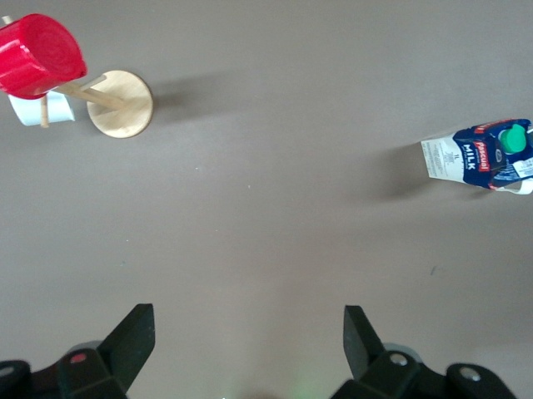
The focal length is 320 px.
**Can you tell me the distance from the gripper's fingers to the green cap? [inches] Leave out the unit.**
17.3

